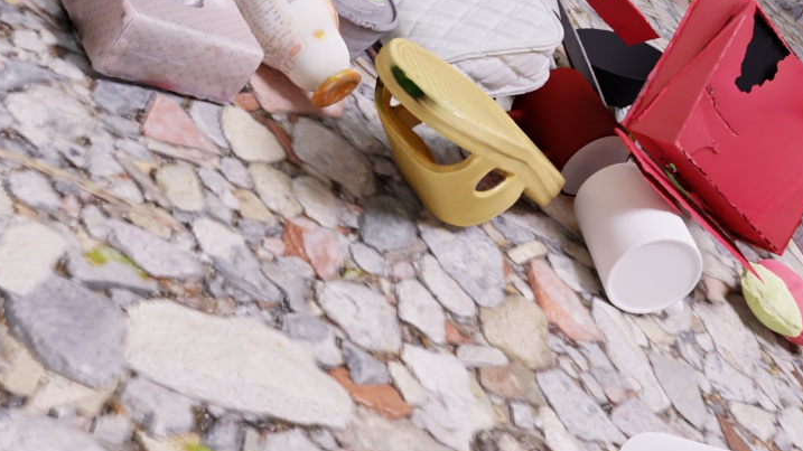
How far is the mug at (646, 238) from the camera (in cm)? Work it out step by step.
Edges: (601, 169), (669, 306)
Physical span ≈ 11.8 cm
Span in pixels = √((669 − 601)² + (306 − 169)²) = 153 px
Focal length ≈ 1030 px
Depth = focal length × physical span / span in pixels = 1030 × 11.8 / 153 = 79.4 cm
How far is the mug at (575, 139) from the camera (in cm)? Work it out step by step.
Edges: (553, 69), (619, 163)
Physical span ≈ 9.5 cm
Span in pixels = √((619 − 553)² + (163 − 69)²) = 115 px
Depth = focal length × physical span / span in pixels = 1030 × 9.5 / 115 = 85.1 cm
